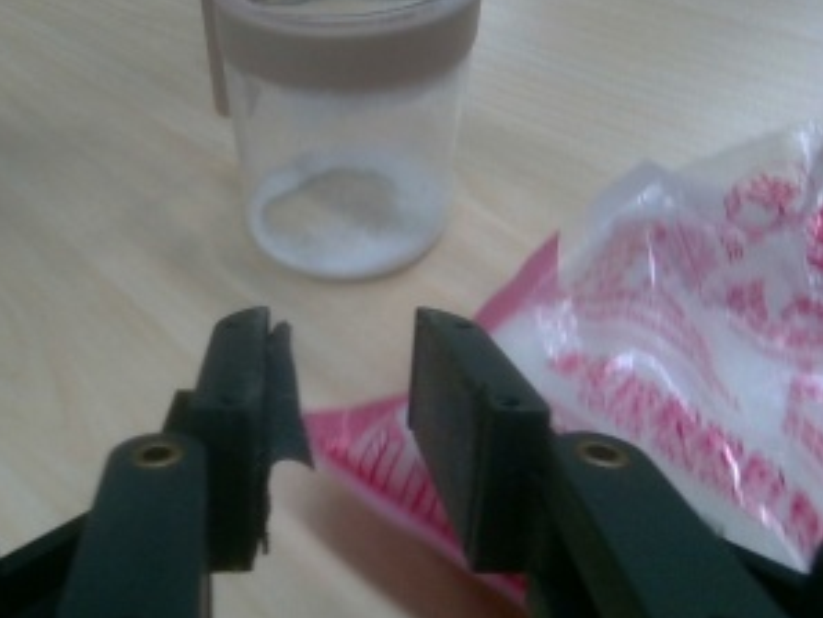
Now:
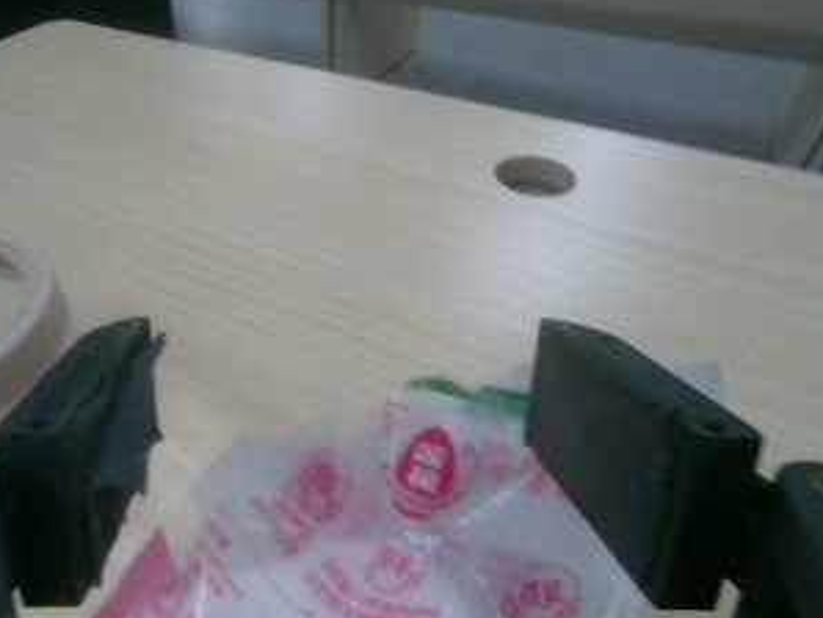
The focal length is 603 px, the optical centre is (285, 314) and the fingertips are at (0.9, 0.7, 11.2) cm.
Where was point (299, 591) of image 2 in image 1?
[725, 302]
